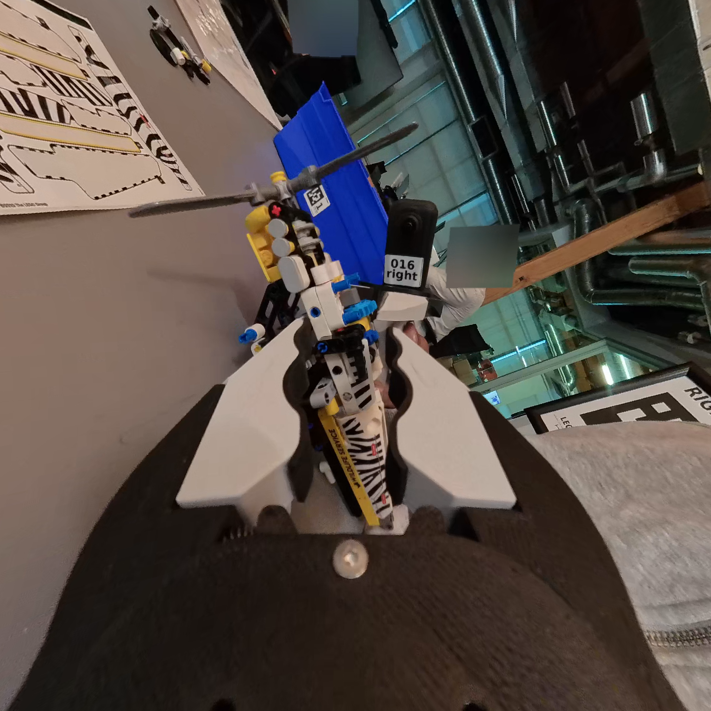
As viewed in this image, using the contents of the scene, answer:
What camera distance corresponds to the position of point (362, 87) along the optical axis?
4.93 metres

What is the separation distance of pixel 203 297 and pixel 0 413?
0.10m

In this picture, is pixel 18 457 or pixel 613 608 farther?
pixel 18 457

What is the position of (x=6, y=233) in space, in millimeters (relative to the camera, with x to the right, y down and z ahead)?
(-115, -40, 98)

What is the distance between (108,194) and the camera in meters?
0.14

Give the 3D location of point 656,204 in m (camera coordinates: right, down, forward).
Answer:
(2.291, -1.147, 2.274)

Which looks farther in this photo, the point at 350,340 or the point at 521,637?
the point at 350,340

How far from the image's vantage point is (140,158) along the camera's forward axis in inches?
6.72

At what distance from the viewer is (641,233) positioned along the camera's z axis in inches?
92.18

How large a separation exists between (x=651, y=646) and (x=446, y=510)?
18.2 centimetres

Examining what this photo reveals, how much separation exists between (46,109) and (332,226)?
302 millimetres

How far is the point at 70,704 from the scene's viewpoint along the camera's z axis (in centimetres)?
3.7

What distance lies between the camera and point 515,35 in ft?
11.21

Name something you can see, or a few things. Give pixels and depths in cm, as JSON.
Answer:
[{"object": "grey rotor", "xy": [269, 192], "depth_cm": 14.0}, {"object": "grey table", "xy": [96, 327], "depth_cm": 11.1}]

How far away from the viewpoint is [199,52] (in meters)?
0.32

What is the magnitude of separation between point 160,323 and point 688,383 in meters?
0.84

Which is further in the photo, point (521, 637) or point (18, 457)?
point (18, 457)

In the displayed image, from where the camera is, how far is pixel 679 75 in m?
1.75
